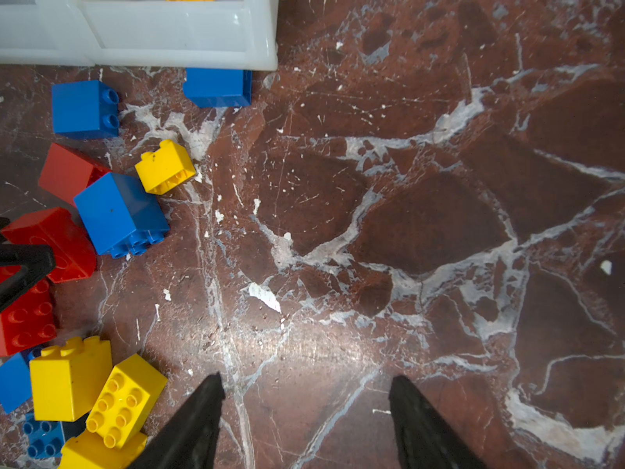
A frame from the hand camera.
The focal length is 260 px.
Judging by the camera view, is the adjacent small yellow plastic brick near (x=165, y=168) within 9in of the gripper's fingertips, straight-line? Write 1 for yes and 0 for no.
1
Image-frame direction for moving the blue brick near (x=123, y=219) into line with the gripper: left or right?
right
